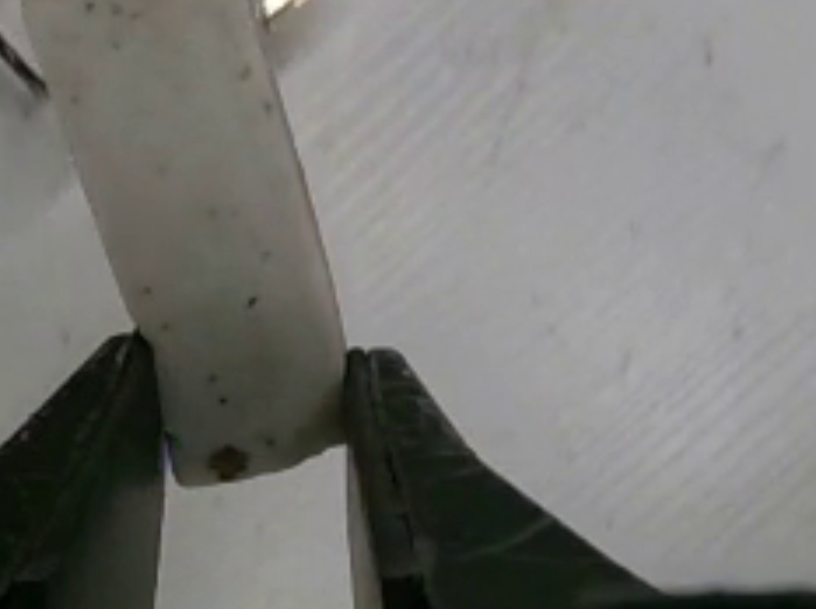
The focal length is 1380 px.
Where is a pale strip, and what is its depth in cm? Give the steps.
Pixel: (215, 187)
Opposite edges: (104, 242), (304, 176)
Apparent span = √((304 - 104)² + (242 - 176)²) = 211 px
True span ≈ 2.0 cm
Depth = focal length × true span / apparent span = 1380 × 2.0 / 211 = 13.1 cm
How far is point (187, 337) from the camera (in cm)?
13.3
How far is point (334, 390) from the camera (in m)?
0.135
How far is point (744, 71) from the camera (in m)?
0.266
